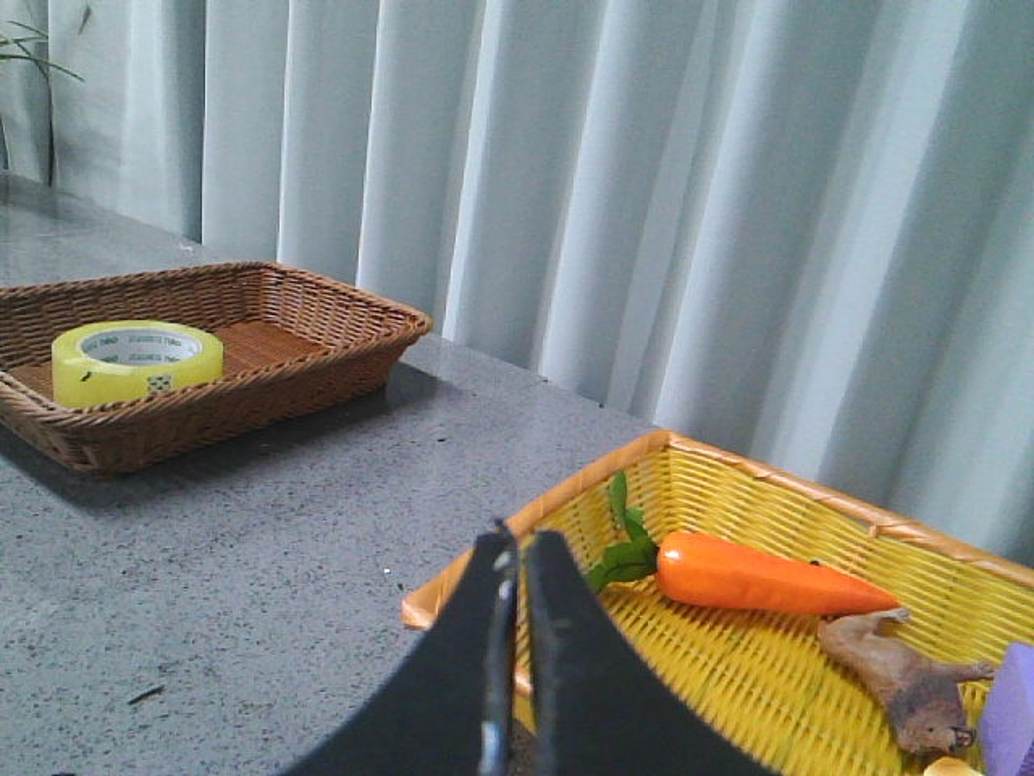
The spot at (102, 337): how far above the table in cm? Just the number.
6.1
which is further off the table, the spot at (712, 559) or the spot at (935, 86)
spot at (935, 86)
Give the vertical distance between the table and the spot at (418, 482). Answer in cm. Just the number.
0.0
